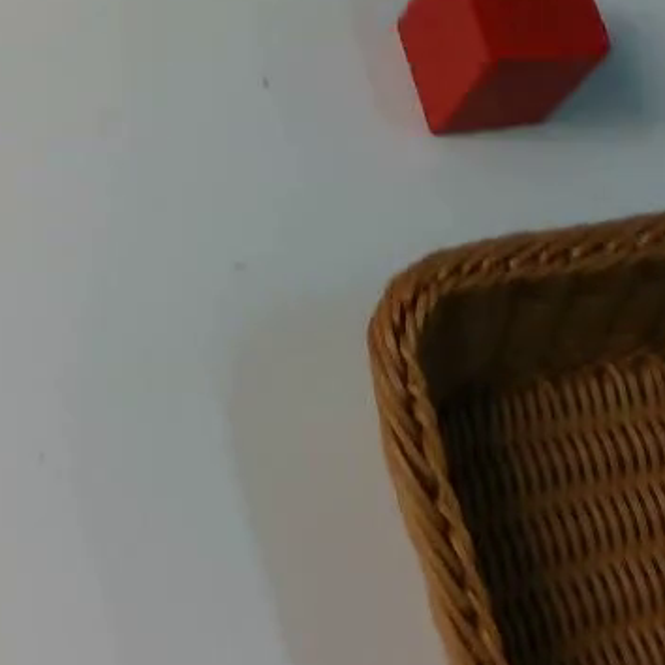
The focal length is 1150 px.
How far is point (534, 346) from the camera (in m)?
0.38
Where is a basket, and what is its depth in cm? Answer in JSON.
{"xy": [656, 538], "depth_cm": 39.4}
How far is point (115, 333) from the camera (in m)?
0.37
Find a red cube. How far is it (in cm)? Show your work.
Position in the image: (500, 44)
Endpoints: (404, 53), (607, 53)
Size in the image = 607 - 404 = 203 px
Physical size ≈ 7.3 cm
Distance from the camera = focal length · physical size / size in the image = 1150 · 7.3 / 203 = 41.4 cm
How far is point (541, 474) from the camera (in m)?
0.39
